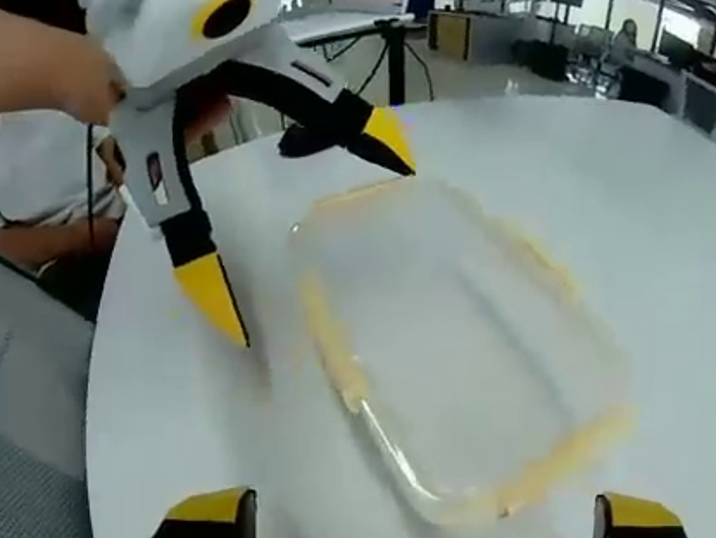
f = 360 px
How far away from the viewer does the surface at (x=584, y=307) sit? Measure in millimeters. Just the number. 224
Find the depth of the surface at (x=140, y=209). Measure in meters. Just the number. 0.146
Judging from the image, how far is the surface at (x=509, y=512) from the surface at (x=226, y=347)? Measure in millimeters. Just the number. 203
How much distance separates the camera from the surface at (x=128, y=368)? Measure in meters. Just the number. 0.235
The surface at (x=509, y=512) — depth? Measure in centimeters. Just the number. 13.7
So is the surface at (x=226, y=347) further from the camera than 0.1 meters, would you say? yep
